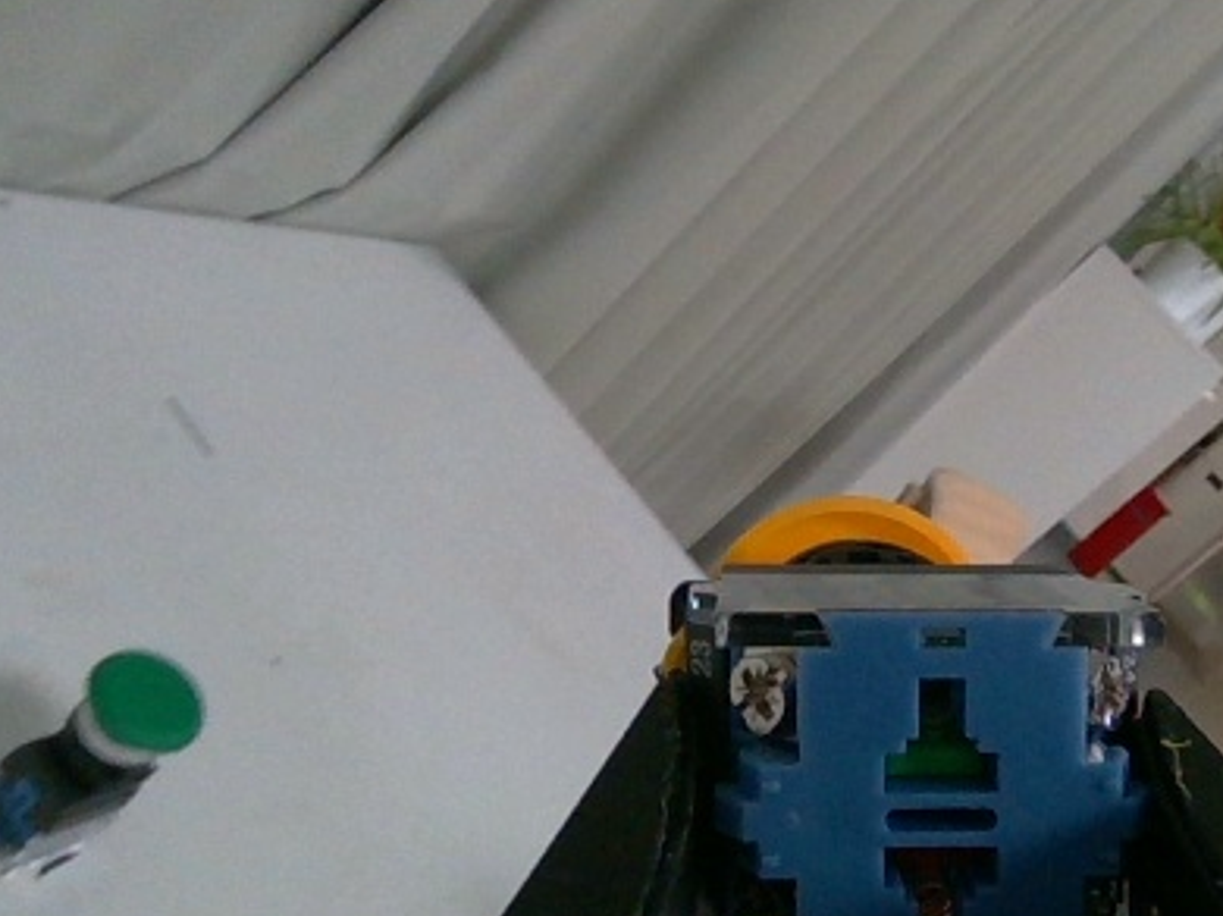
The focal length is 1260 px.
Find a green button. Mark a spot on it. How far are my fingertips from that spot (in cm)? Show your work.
Where the fingertips would meet: at (890, 686), depth ≈ 10.2 cm
Green button: at (142, 694), depth ≈ 38.8 cm
Forward = object depth - fingertip depth = 38.8 - 10.2 = 28.6 cm
Right of the fingertips ≈ -20.8 cm
Down from the fingertips ≈ 6.4 cm
Total distance = √(forward² + right² + down²) = √(28.6² + (-20.8)² + 6.4²) = 35.9 cm
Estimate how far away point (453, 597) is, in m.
0.70
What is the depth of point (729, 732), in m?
0.09
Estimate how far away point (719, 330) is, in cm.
132.8
